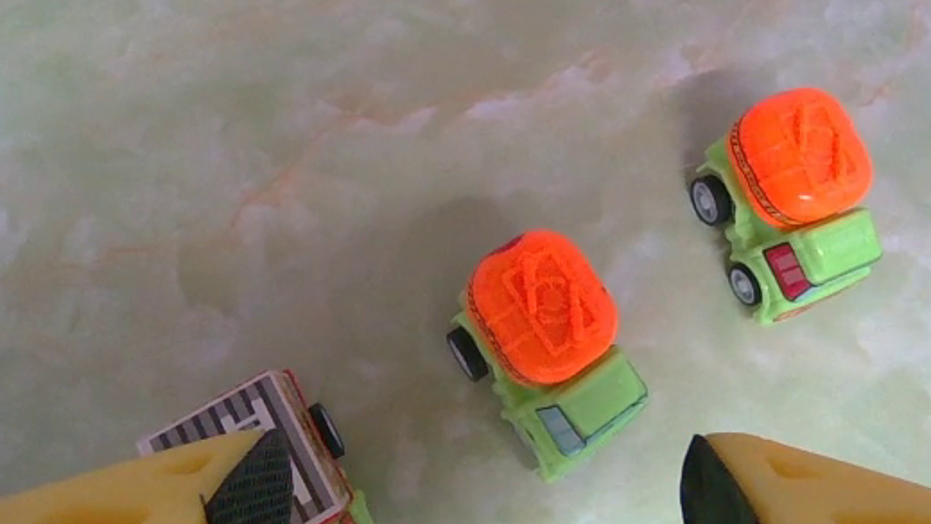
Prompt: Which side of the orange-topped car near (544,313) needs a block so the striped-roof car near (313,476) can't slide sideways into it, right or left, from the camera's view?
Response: left

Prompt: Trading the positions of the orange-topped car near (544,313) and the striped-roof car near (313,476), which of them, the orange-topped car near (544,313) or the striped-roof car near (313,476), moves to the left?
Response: the orange-topped car

